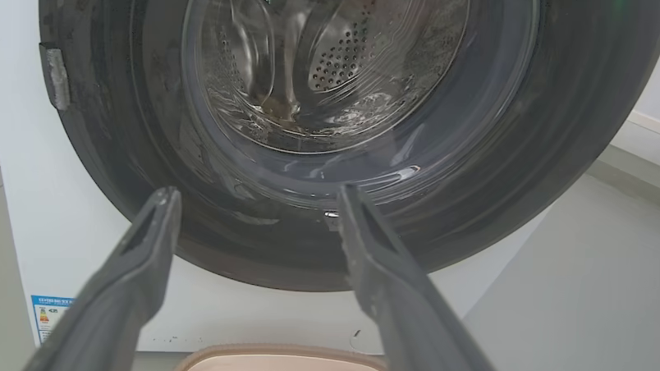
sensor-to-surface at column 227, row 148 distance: 0.386 m
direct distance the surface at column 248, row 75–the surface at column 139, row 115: 0.113 m
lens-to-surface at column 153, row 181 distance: 0.347 m
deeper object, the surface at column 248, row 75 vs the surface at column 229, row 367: the surface at column 229, row 367
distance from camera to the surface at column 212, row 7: 0.313 m
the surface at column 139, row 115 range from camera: 0.313 m
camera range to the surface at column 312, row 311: 0.569 m
